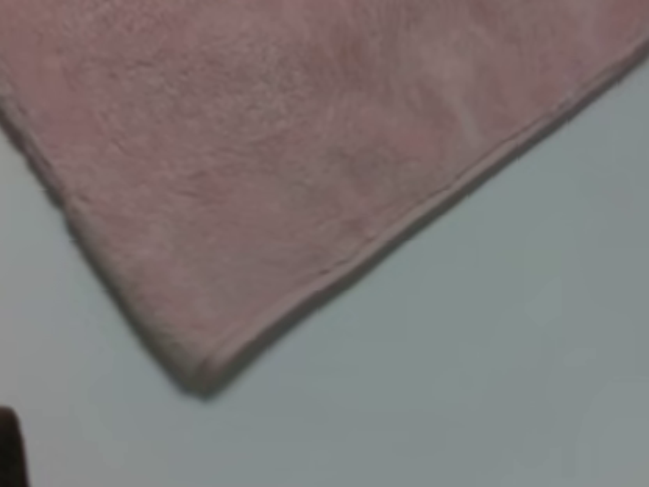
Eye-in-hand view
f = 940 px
Input: What distance separates the spot at pixel x=205, y=287 from the camera in cm? Format: JSON
Output: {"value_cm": 32.9}
Input: Could you check if the spot at pixel x=295, y=230 is closer to the camera than 60 cm? Format: JSON
Output: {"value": true}
Input: The spot at pixel x=613, y=189 is how far from the camera in cm? Format: JSON
Output: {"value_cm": 43.7}
Input: I'm checking: the spot at pixel x=281, y=470 further than 75 cm from the camera? Format: JSON
Output: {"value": false}
Input: What's the length of the vector from the spot at pixel x=350, y=297 to the spot at pixel x=205, y=287 in cm? Format: JSON
Output: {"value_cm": 6.5}
Input: Give the depth of the spot at pixel x=295, y=461 relative to the camera. I need it in cm. Format: JSON
Output: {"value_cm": 35.0}
